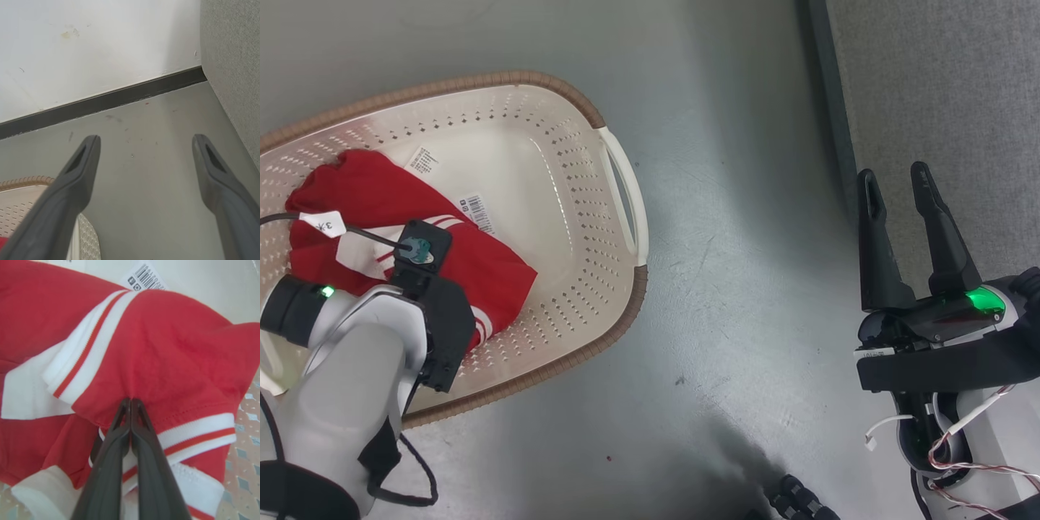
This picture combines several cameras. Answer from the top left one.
What distance is the spot at [55, 101] from the camera at? Tell me briefly.
Close to 57.5 centimeters.
Give the depth of the spot at [111, 239] relative to the camera. Answer in a sentence.
It's about 40.5 centimeters away.
What's the distance from my viewpoint to the spot at [110, 14]? Tell me briefly.
Roughly 43.1 centimeters from the viewpoint.
